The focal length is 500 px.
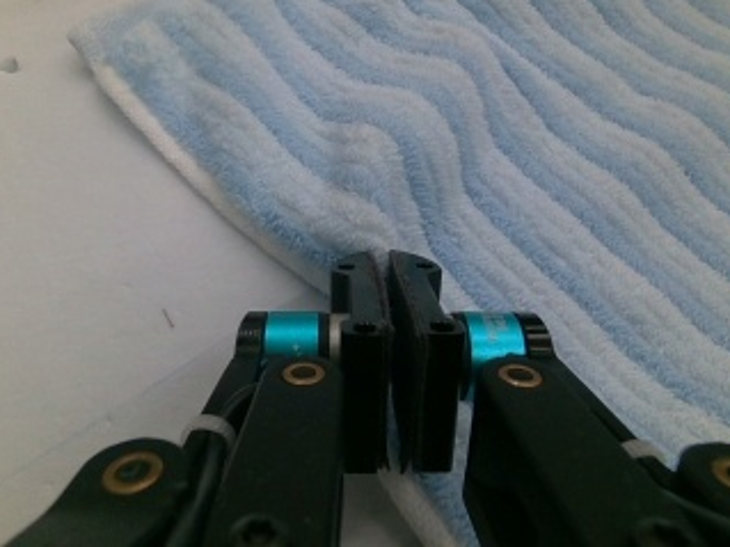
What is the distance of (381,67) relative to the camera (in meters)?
0.160

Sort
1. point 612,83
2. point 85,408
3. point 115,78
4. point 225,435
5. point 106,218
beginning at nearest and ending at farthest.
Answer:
point 225,435 < point 85,408 < point 106,218 < point 115,78 < point 612,83

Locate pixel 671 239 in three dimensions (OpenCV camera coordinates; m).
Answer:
(0.082, -0.009, 0.138)

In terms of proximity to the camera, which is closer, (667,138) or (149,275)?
(149,275)

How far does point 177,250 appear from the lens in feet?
0.392

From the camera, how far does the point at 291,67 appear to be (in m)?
0.156

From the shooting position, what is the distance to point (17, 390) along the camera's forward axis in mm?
99

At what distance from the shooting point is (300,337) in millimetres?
81

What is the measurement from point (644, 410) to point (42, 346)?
13.3cm

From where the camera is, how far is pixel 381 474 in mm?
82

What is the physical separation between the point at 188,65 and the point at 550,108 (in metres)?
0.114

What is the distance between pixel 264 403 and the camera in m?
0.064

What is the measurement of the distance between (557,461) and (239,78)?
0.138m

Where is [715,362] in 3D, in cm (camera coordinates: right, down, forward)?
(8.1, 2.1, 12.1)

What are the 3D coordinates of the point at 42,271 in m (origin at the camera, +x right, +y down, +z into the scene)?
(-0.077, -0.001, 0.113)

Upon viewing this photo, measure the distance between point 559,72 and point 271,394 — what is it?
5.97 inches

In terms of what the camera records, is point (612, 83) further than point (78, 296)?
Yes

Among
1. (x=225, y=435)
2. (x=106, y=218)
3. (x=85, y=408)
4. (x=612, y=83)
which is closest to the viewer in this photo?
(x=225, y=435)

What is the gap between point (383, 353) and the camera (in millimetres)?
77

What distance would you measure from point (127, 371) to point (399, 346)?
0.060m

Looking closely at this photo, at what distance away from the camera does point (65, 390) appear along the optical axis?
0.329 feet

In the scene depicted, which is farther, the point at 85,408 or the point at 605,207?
the point at 605,207

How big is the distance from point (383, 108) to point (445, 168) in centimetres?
2.7
